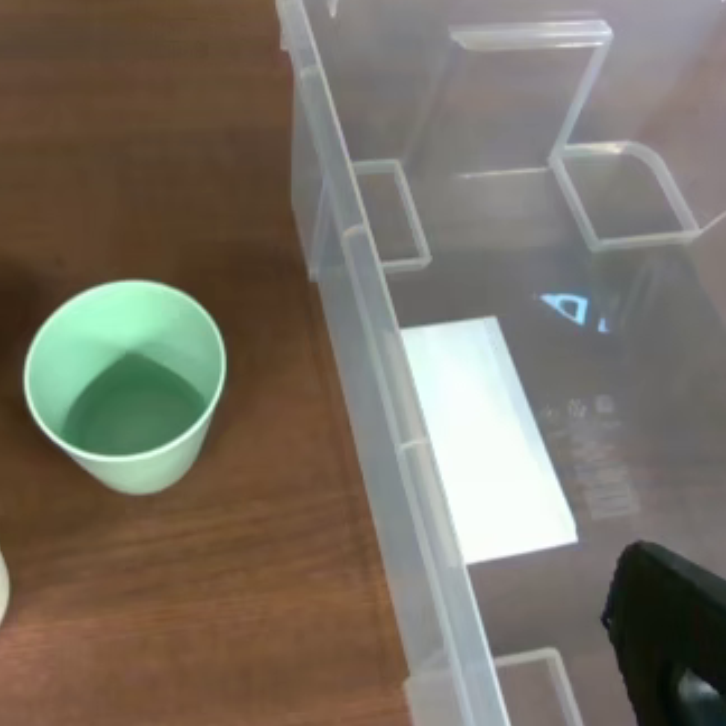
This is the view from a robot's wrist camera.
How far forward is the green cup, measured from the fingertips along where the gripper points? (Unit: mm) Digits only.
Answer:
227
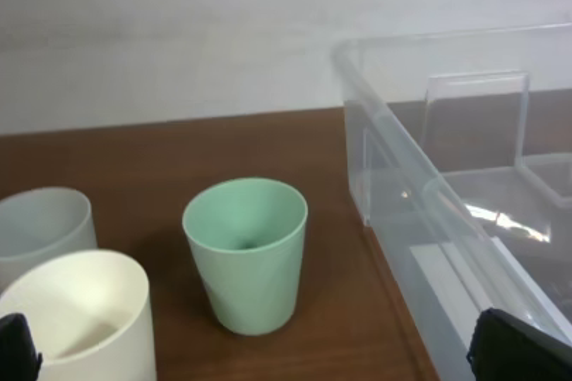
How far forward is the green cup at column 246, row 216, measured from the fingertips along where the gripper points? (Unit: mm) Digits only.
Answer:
208
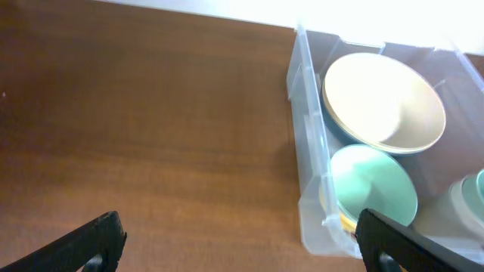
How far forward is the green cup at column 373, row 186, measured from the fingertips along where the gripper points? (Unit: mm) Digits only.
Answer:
235
